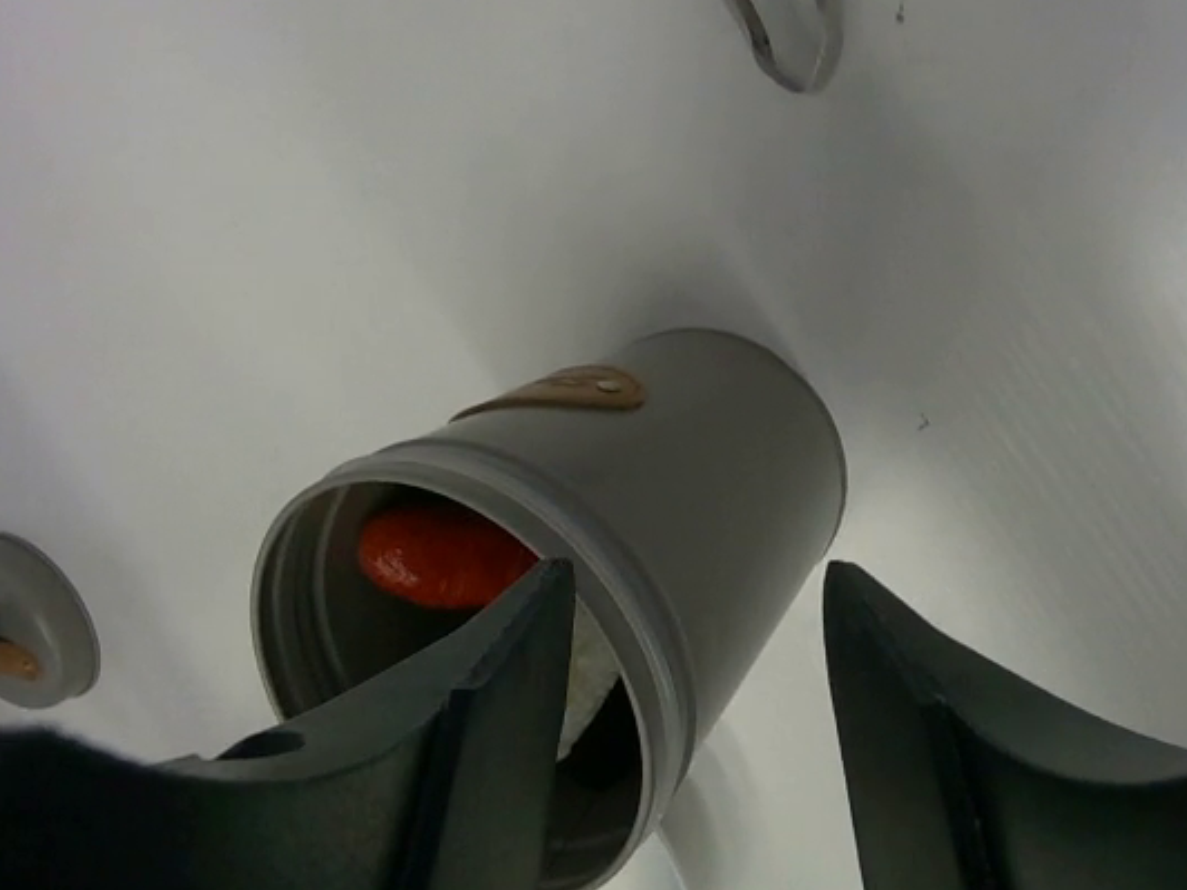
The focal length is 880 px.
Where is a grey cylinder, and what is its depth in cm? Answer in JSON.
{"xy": [690, 502], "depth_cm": 20.2}
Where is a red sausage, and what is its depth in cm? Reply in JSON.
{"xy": [438, 556], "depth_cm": 22.6}
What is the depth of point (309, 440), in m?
0.386
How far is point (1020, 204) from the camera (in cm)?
25.0
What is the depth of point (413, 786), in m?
0.068
